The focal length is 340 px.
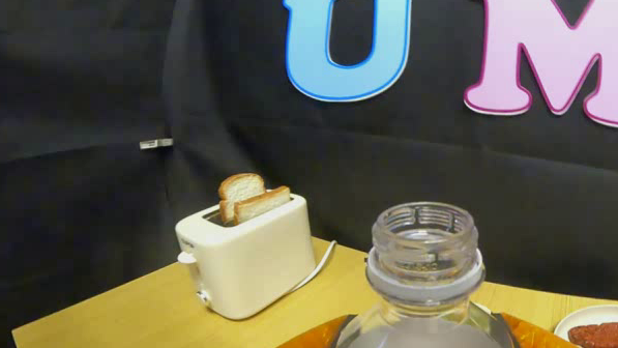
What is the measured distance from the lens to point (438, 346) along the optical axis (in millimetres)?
86

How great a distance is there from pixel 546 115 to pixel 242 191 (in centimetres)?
50.9

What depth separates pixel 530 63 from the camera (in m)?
0.429

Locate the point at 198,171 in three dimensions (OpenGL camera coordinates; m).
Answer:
(-0.379, 0.011, -1.104)

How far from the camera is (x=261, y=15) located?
30.29 inches

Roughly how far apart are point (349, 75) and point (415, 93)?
0.146 metres

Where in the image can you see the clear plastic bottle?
(424,343)

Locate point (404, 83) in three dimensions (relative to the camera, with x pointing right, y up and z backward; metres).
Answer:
(0.162, 0.189, -0.574)

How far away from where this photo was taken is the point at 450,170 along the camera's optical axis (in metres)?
0.551

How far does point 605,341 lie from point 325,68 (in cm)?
73.2

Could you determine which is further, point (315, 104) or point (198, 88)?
point (198, 88)

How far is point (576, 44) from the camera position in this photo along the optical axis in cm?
37.3

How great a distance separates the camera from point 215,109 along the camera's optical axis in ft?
3.139

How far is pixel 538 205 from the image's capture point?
0.464m

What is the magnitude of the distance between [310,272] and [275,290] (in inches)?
3.43

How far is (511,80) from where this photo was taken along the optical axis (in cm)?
45.4

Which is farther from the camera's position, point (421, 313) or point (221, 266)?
point (221, 266)

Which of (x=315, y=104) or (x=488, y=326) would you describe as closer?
(x=488, y=326)

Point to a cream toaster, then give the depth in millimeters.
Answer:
(245, 266), 476 millimeters
